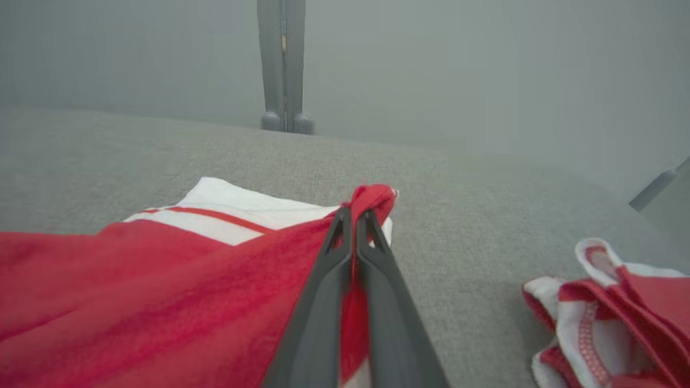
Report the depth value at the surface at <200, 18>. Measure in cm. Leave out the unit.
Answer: 43.7
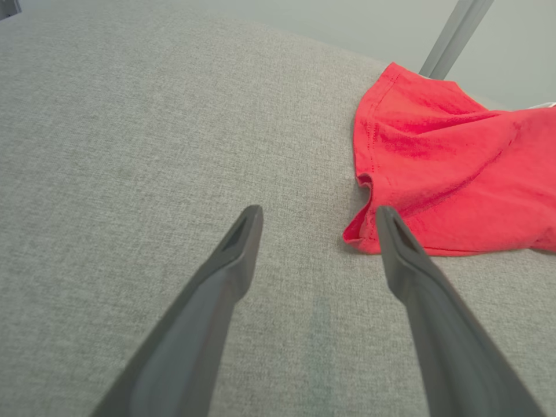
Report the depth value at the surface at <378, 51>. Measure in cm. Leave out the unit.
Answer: 63.9
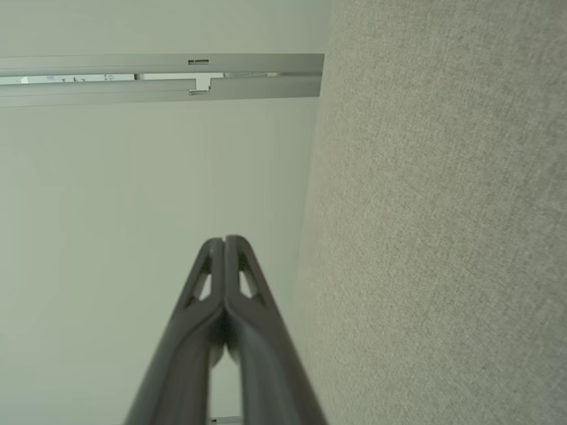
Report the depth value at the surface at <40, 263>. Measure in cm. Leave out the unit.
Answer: 57.9
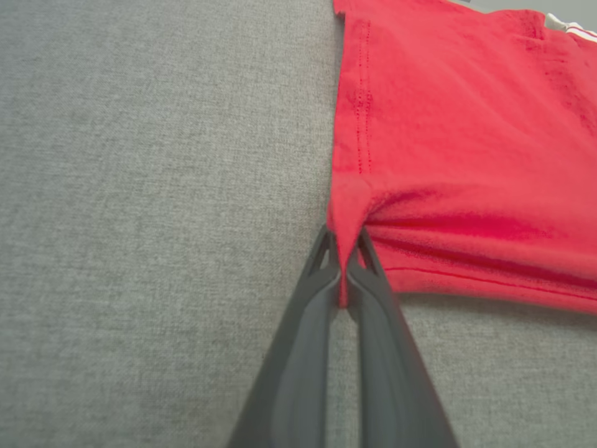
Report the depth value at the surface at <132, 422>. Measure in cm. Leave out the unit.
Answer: 9.7
